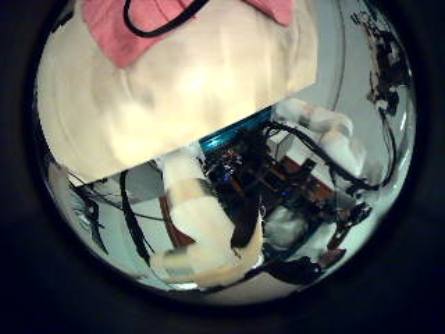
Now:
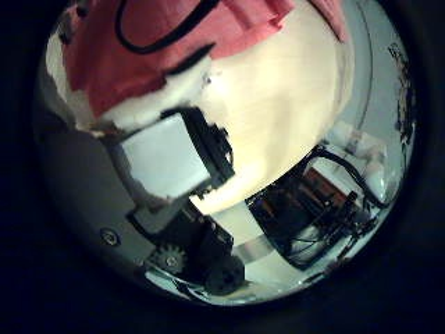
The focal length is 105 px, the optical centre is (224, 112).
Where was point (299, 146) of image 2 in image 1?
[229, 99]
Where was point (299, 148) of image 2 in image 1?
[230, 101]
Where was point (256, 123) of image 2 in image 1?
[176, 66]
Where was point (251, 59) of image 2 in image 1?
[171, 35]
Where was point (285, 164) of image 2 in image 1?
[218, 113]
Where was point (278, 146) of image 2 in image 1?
[201, 89]
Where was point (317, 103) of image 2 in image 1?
[239, 65]
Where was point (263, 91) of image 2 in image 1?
[179, 49]
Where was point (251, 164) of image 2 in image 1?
[179, 97]
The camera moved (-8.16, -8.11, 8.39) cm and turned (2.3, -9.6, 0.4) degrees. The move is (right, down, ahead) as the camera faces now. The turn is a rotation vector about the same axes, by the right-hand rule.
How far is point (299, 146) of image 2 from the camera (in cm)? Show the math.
In image 1: (229, 99)
Lens distortion: too large to triangulate
Depth ≈ 15.6 cm
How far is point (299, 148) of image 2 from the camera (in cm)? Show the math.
In image 1: (230, 101)
Lens distortion: too large to triangulate
Depth ≈ 15.9 cm
